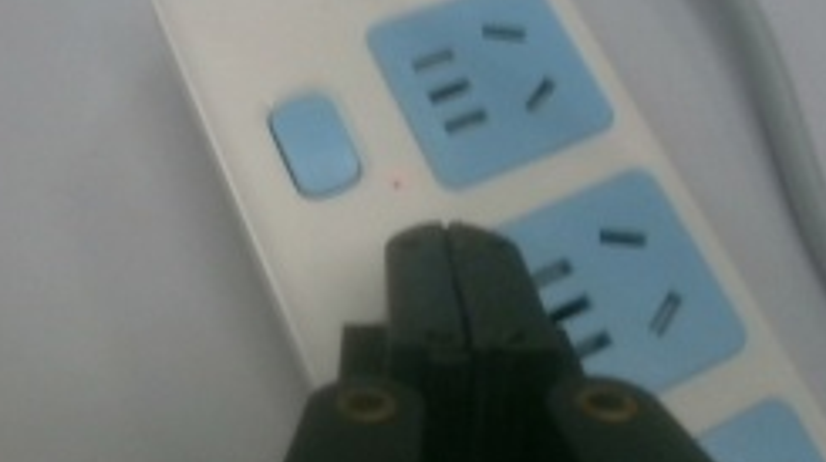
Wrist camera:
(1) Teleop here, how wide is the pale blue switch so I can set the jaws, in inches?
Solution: 0.5in
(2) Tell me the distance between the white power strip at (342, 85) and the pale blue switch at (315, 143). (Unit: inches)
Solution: 0.5in
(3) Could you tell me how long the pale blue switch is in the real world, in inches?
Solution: 0.7in
